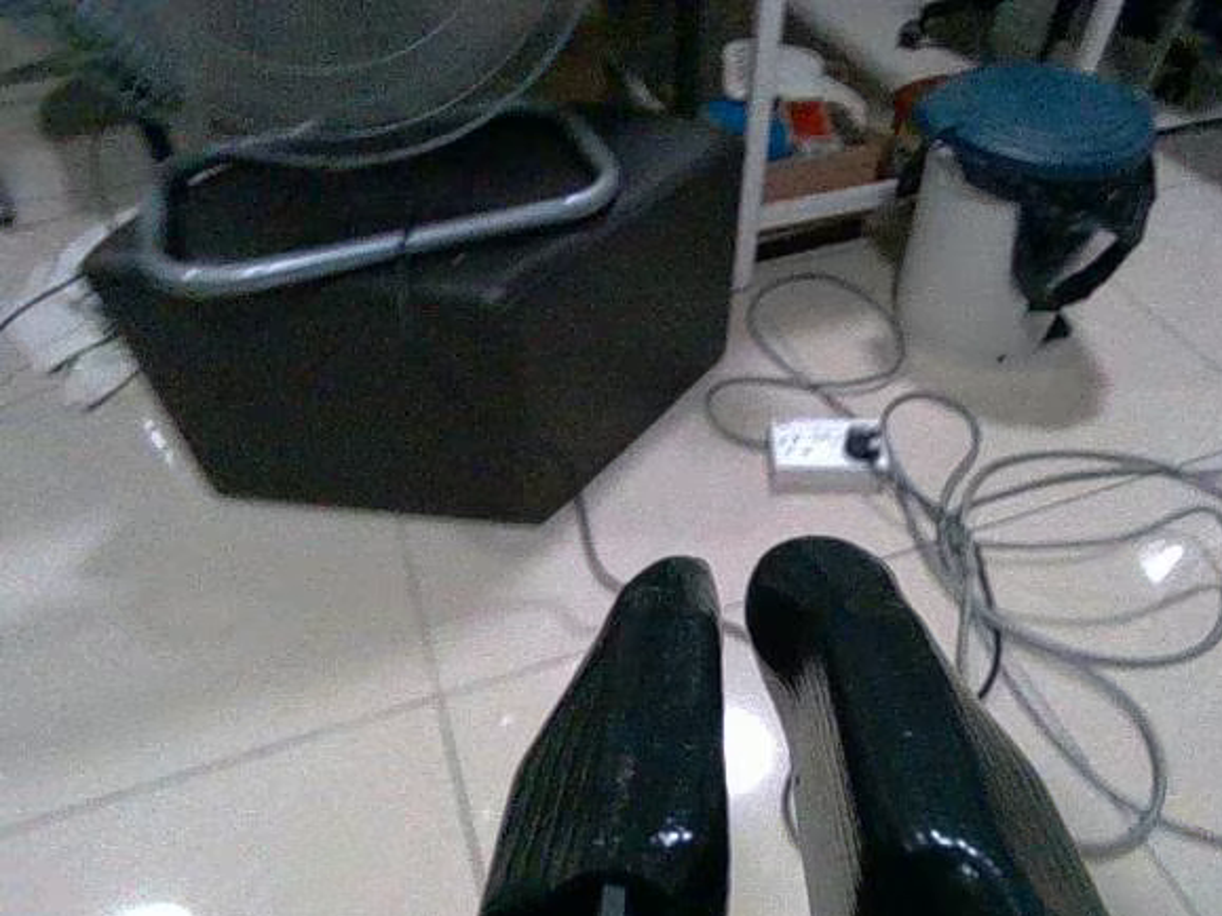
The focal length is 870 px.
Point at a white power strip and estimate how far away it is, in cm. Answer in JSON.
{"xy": [826, 446], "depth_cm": 101.5}
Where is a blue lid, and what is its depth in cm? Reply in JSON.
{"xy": [1035, 119], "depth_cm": 96.6}
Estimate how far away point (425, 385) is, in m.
0.809
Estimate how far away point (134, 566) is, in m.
0.918
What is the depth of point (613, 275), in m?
0.849
